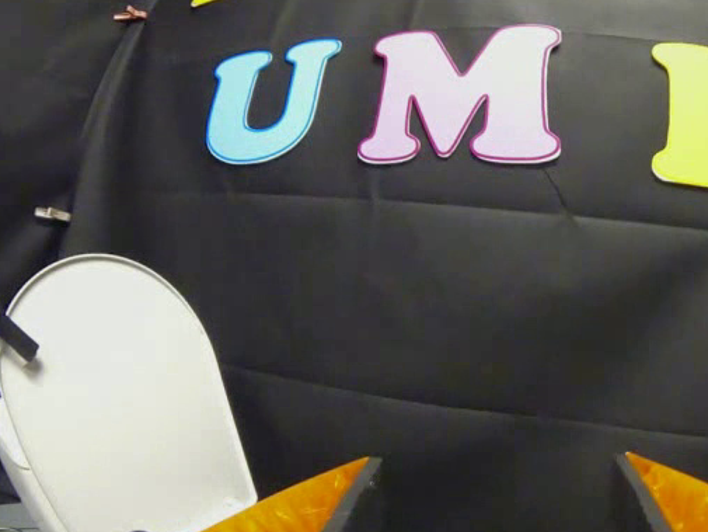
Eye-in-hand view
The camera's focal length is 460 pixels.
(1) How far away from the viewer does the point at <525, 515> sit?
[a] 626 millimetres
[b] 1278 millimetres
[c] 2609 millimetres
[d] 307 millimetres
Solution: [a] 626 millimetres
(2) Which one's nearer, the point at <536, 288> or the point at <223, 298>?
[a] the point at <223, 298>
[b] the point at <536, 288>
Solution: [b] the point at <536, 288>
(3) How far off is the point at <223, 298> from the point at <607, 190>?
[a] 155 millimetres
[b] 340 millimetres
[c] 748 millimetres
Solution: [c] 748 millimetres
(4) Is the camera more than 400 millimetres away from the point at <196, 138>?
[a] Yes
[b] No
Solution: [a] Yes
(5) does the point at <147, 487> sit closer to the lens than the point at <361, 18> does
[a] Yes
[b] No
Solution: [a] Yes
(6) In this picture, how far from the camera is the point at <607, 190>?
[a] 1894 millimetres
[b] 616 millimetres
[c] 1080 millimetres
[d] 3319 millimetres
Solution: [b] 616 millimetres
(7) Please compute the straight-line distance between the point at <196, 138> and the point at <147, 487>.
[a] 531 millimetres
[b] 1299 millimetres
[c] 830 millimetres
Solution: [c] 830 millimetres
